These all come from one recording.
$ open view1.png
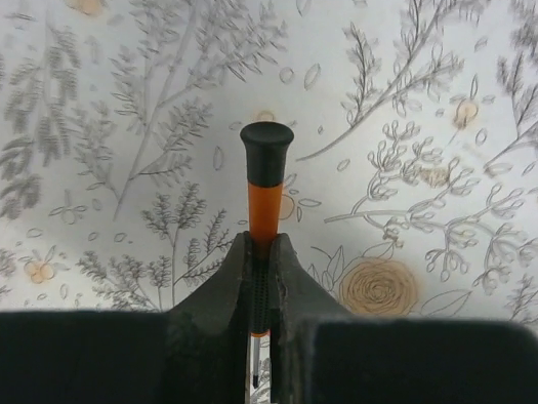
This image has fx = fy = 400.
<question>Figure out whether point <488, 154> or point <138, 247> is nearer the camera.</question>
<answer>point <488, 154></answer>
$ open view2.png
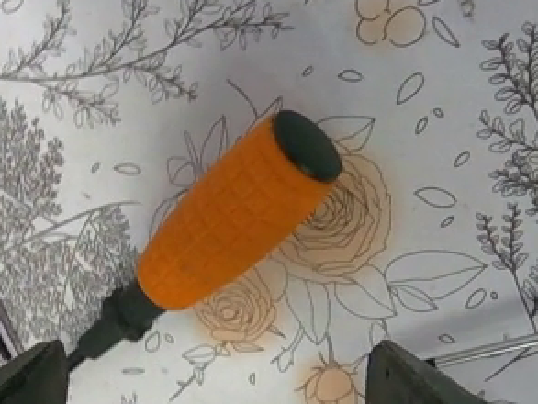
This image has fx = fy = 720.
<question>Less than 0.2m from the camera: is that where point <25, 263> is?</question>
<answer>No</answer>
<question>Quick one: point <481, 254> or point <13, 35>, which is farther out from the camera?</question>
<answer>point <13, 35></answer>
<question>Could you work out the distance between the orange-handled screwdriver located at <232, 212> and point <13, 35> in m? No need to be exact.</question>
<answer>0.09</answer>
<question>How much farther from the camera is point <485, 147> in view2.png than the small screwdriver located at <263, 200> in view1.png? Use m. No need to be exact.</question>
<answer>0.05</answer>
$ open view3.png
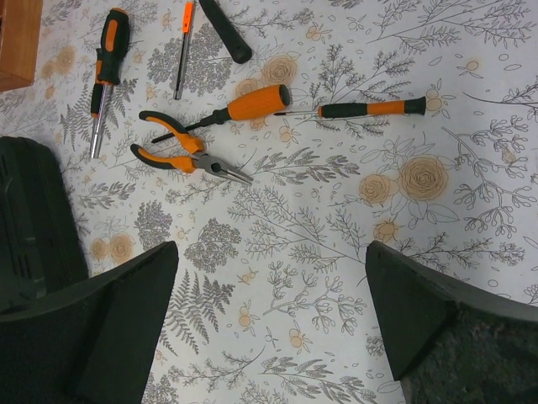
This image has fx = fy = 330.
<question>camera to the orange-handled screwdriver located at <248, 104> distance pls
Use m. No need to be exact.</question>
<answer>0.33</answer>
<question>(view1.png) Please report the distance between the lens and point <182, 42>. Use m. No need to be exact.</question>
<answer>0.18</answer>
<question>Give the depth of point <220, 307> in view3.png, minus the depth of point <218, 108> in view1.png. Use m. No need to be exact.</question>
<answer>0.16</answer>
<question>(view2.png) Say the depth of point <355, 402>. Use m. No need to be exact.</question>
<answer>0.21</answer>
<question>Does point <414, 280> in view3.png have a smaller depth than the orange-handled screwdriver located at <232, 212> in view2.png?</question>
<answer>Yes</answer>
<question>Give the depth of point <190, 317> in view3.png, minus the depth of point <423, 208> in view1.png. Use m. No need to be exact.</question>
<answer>0.18</answer>
